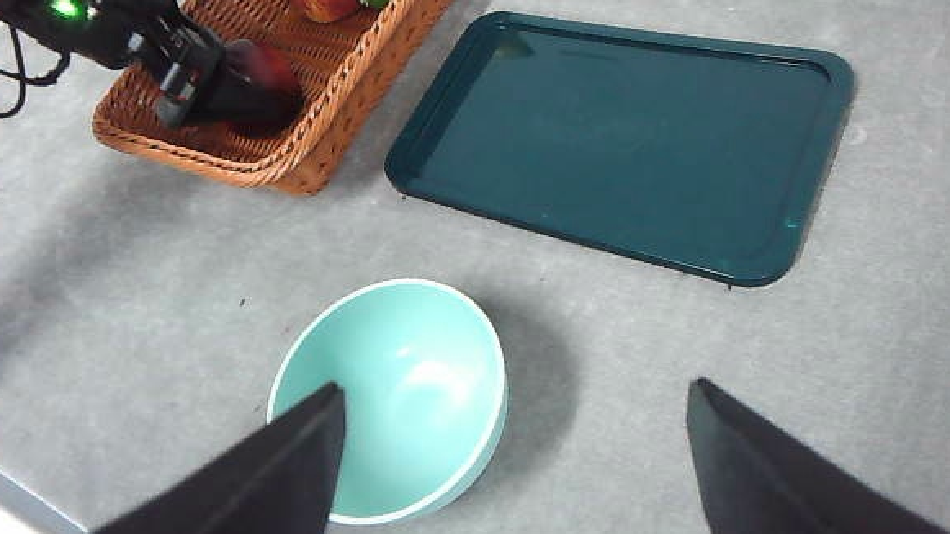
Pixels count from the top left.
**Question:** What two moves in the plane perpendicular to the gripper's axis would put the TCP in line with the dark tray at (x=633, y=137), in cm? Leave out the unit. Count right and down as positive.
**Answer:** 7.3, 4.0

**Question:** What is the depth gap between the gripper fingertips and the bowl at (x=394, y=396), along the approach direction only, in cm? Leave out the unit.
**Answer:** 24.3

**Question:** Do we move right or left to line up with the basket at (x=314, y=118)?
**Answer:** left

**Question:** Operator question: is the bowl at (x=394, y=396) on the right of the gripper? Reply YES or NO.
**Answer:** NO.

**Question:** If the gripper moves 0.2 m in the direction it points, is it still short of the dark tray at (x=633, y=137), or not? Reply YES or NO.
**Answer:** YES.

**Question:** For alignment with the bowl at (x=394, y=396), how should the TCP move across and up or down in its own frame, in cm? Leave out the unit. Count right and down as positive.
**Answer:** -6.6, 16.2

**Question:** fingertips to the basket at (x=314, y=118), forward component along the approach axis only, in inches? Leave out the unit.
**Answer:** 13.6

